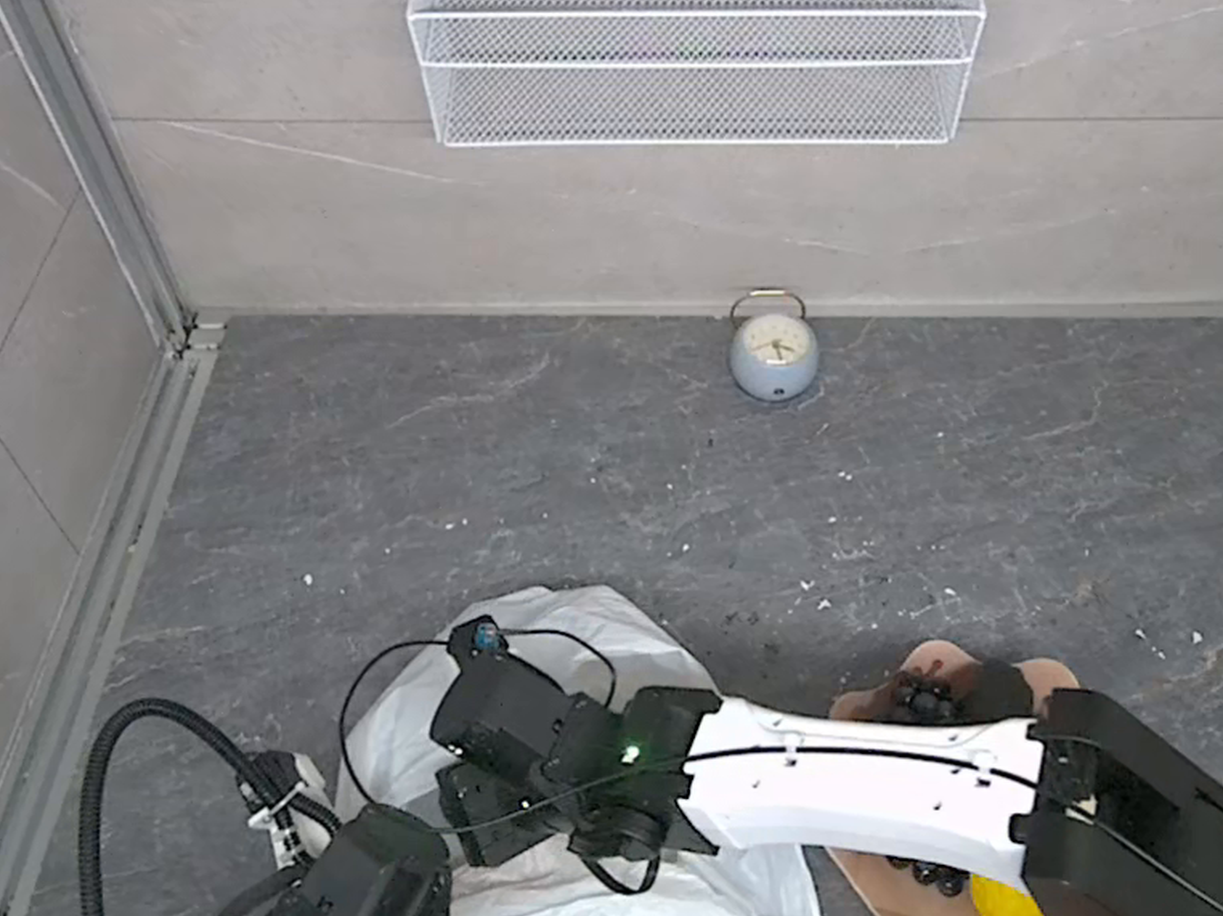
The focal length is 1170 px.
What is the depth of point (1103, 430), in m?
1.143
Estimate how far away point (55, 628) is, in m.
1.057
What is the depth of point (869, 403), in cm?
116.1
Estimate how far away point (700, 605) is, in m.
1.011
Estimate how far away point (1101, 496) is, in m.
1.083
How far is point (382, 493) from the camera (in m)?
1.086
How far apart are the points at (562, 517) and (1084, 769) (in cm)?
60.4
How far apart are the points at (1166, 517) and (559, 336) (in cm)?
61.5
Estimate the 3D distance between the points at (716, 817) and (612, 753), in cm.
7.3
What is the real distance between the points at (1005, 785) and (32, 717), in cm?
85.7
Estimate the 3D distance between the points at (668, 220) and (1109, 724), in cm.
76.6
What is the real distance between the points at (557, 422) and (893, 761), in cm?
65.6
